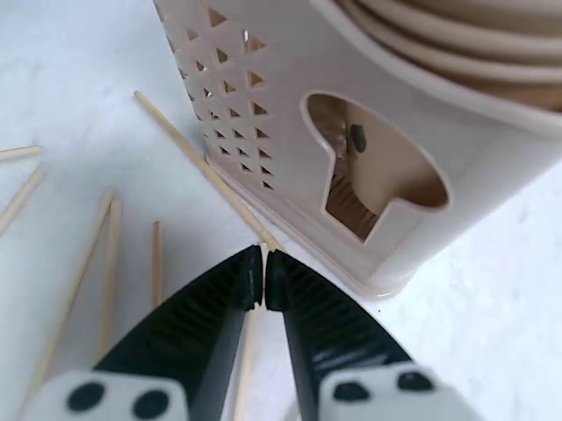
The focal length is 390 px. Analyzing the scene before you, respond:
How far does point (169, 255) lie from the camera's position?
220mm

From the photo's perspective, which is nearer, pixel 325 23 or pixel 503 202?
pixel 325 23

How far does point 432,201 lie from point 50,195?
8.64 inches

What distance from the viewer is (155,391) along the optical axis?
7.2 cm

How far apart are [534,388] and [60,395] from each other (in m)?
0.21

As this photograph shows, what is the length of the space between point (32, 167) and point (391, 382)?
0.25 metres

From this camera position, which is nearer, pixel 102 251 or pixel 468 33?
pixel 468 33

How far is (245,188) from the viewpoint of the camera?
8.94 inches

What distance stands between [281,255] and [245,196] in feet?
0.32

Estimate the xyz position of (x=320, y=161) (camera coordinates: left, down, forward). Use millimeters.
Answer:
(-11, -17, 141)

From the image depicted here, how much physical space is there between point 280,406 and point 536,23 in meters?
0.18

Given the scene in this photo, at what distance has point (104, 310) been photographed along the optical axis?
0.682 feet

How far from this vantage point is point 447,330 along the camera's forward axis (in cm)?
20.5

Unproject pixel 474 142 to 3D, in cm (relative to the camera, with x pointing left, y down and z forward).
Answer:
(-3.9, -1.5, 8.5)

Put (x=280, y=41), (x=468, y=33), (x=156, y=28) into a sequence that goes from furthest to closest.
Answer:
(x=156, y=28) → (x=280, y=41) → (x=468, y=33)

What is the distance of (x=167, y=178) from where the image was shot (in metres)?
0.24

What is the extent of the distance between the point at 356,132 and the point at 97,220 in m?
0.17

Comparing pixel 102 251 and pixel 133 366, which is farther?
pixel 102 251

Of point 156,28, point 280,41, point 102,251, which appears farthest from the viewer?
point 156,28

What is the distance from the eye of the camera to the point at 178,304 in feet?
0.34

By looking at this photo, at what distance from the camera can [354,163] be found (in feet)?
0.46

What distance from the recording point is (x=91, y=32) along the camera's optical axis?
295 mm

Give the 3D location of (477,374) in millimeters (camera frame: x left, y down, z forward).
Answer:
(-92, 81, 195)
